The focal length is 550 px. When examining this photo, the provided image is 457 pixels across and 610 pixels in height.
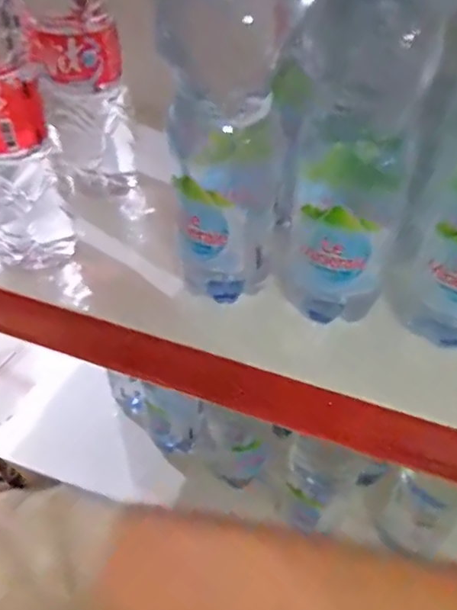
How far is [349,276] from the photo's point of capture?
342 millimetres

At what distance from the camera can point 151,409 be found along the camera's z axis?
58.0 centimetres

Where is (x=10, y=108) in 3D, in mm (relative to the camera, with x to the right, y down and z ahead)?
(-124, -111, 341)

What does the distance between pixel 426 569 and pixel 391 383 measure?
251mm

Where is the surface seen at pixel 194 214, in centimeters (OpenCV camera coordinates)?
(-1.9, -5.2, 33.4)

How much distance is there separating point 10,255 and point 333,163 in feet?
0.822

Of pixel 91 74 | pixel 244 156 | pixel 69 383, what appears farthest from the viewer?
pixel 69 383

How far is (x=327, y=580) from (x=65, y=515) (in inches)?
5.16

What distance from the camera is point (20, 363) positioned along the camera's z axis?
1.325 m

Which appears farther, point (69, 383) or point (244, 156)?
point (69, 383)

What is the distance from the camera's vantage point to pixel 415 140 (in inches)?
12.85

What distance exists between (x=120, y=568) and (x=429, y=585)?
5.52 inches

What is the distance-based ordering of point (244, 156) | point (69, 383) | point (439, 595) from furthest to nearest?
point (69, 383), point (244, 156), point (439, 595)

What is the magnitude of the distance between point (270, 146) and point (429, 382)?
0.262m

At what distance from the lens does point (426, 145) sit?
327mm

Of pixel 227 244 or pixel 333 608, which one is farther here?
pixel 227 244

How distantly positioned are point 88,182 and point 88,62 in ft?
0.298

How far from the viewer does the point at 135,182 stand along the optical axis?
0.495 meters

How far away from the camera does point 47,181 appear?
40.0 centimetres

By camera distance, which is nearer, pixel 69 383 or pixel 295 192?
pixel 295 192

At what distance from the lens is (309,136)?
1.056ft

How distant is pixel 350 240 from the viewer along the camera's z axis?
1.060 feet

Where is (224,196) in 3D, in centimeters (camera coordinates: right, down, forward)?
(-0.1, -6.2, 32.9)
